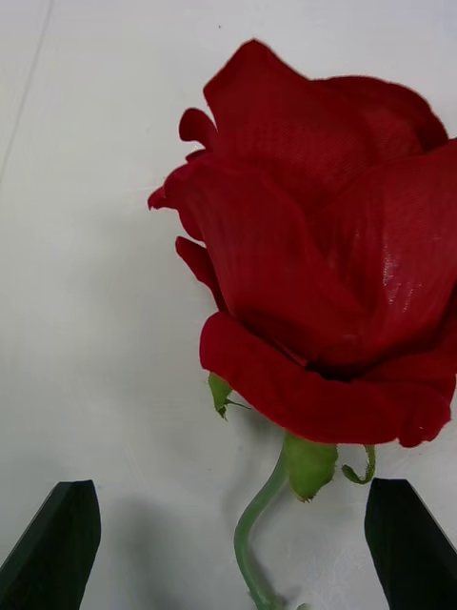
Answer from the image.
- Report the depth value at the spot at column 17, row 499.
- 131 mm.
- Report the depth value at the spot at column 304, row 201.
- 64 mm.
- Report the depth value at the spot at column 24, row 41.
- 150 mm.
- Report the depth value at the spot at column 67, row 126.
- 143 mm.
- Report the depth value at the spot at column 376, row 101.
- 65 mm.
